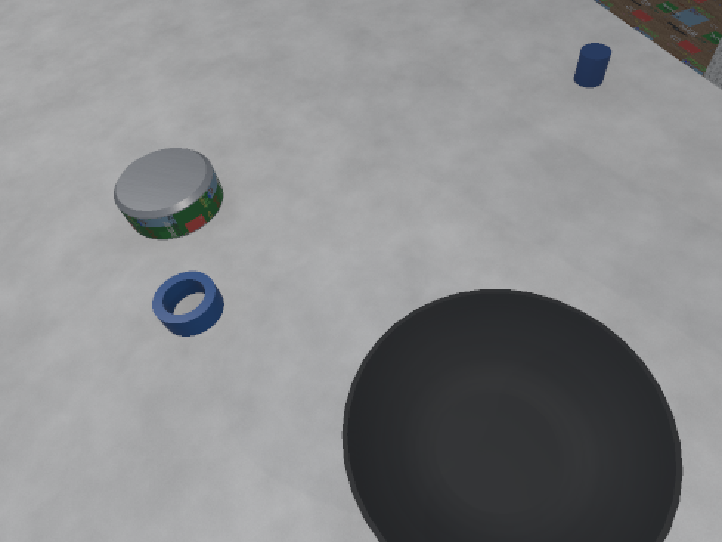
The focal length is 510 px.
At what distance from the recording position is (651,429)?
265 millimetres

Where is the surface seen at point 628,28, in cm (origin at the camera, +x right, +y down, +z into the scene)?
(29.9, -26.8, 56.2)

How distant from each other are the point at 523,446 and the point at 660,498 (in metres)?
0.079

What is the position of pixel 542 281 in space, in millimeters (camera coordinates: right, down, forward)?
(139, 9, 376)

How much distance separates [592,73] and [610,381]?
1.111 feet

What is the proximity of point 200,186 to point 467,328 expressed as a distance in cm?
25.3

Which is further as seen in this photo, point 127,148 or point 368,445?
point 127,148

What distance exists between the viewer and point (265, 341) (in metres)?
0.375

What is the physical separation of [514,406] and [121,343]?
11.45 inches

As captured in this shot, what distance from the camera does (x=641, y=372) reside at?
27.5cm

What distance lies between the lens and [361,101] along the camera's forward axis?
1.767 ft

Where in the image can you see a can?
[169,194]

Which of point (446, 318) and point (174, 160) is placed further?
point (174, 160)

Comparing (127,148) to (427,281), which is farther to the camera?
(127,148)

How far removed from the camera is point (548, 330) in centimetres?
31.6

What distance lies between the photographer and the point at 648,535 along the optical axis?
0.229 metres

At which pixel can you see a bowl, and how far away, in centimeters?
(513,452), 29.9 centimeters

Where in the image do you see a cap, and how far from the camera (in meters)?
[592, 65], 0.490 meters

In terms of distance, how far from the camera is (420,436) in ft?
1.022

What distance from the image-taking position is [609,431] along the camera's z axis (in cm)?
28.6
